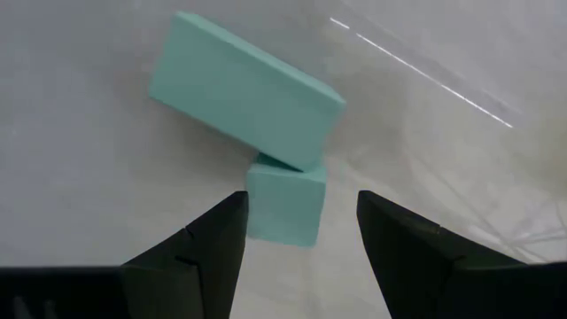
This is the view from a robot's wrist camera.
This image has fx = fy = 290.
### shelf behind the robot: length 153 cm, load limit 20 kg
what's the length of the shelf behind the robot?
153 cm

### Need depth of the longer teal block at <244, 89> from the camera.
Around 9.7 centimeters.

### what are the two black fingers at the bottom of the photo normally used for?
they're normally used for grasping and picking things up.

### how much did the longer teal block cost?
i can't tell what it cost from a photo.

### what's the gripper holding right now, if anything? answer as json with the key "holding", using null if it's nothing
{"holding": null}

